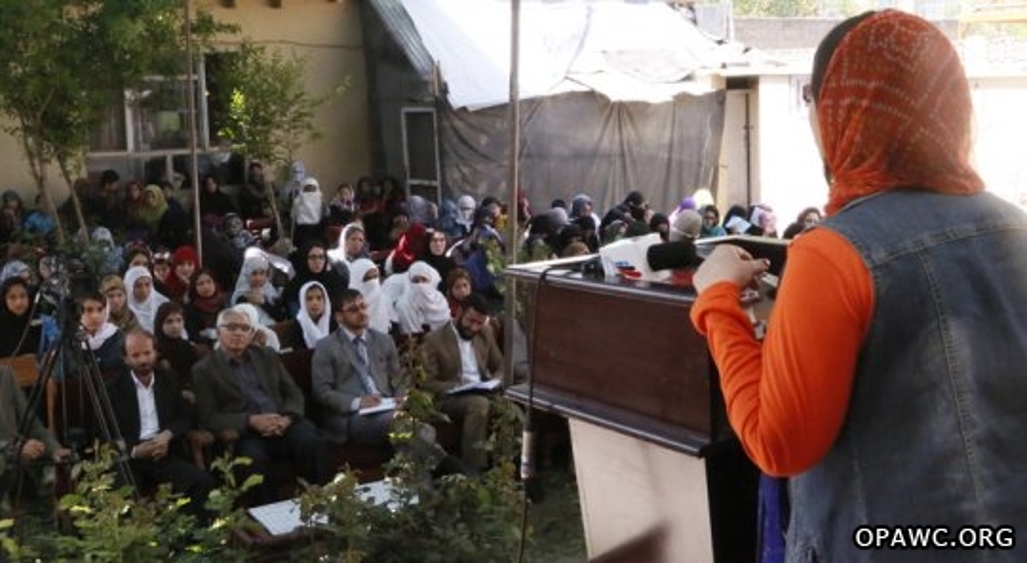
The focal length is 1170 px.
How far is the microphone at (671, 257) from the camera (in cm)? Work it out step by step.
Edges: (647, 264), (703, 258)
True size parallel to the image plane ≈ 9.5 cm
Size in pixels = √((703 - 647)² + (264 - 258)²) = 56 px
Distance from the camera = focal length × true size / size in pixels = 1170 × 9.5 / 56 = 198.5 cm
